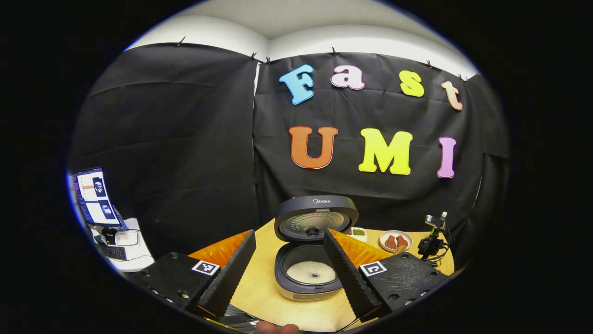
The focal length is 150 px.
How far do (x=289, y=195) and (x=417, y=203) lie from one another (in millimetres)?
866

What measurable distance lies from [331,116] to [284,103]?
33.8 cm

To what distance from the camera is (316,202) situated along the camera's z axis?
0.972ft

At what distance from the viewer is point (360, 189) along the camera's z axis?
2.655ft

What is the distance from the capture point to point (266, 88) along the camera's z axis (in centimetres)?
94.4

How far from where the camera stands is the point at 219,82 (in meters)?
0.697

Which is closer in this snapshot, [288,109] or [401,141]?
[401,141]

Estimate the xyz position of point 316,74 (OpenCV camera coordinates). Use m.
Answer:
(0.140, -0.729, 0.804)

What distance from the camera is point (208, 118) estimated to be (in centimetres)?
70.9

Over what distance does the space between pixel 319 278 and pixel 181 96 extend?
109.9 cm

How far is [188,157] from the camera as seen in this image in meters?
0.646

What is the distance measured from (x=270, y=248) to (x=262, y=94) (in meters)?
1.101

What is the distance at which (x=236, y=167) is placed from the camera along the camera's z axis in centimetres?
91.7

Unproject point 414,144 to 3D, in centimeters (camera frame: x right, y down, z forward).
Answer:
(69.9, -16.8, 65.0)

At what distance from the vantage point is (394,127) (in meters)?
0.690

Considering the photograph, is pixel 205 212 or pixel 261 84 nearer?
pixel 205 212

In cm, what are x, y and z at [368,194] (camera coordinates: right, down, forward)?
(43.1, 16.8, 79.2)

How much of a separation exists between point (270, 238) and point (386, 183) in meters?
0.709

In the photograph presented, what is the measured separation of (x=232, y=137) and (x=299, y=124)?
1.458 ft

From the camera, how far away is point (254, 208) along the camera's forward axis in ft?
3.488
